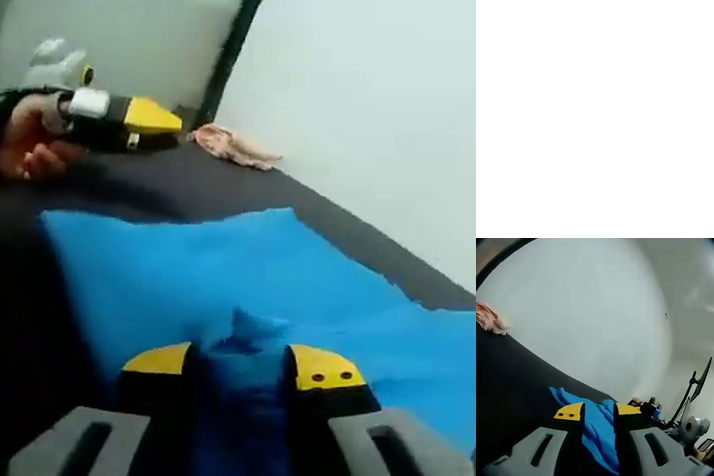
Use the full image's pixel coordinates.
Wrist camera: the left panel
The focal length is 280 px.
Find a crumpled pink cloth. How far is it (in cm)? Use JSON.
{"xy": [232, 145], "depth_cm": 63.7}
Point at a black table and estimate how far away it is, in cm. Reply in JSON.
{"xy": [152, 184], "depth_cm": 35.2}
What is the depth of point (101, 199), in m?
0.26
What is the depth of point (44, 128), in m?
0.21
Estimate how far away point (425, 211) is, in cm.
54.9
